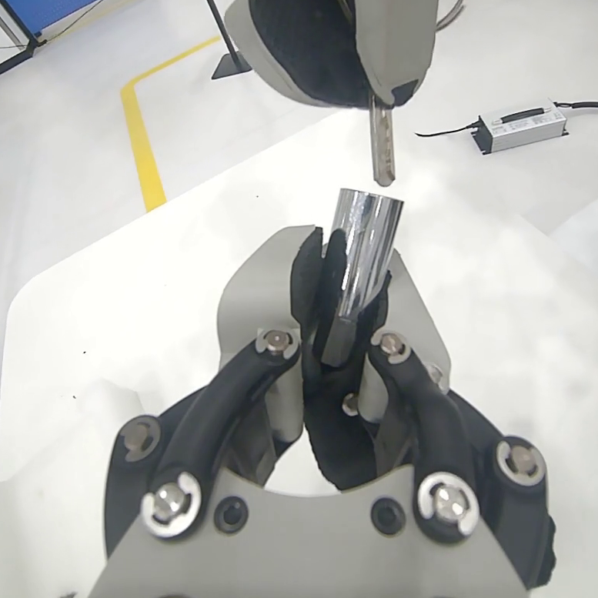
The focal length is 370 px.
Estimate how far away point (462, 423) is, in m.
0.07
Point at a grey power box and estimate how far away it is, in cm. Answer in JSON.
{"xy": [501, 130], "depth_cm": 123.8}
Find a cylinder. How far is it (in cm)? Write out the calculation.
Location: (364, 225)
Endpoints: (331, 365), (372, 194)
Size in pixels = sqrt((372 - 331)^2 + (365 - 194)^2) = 176 px
Physical size: about 5.0 cm
Distance from the camera = focal length * physical size / size in pixels = 370 * 5.0 / 176 = 10.5 cm
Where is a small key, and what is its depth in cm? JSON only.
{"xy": [382, 127], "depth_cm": 11.0}
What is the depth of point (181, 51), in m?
2.63
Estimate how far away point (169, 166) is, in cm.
179.5
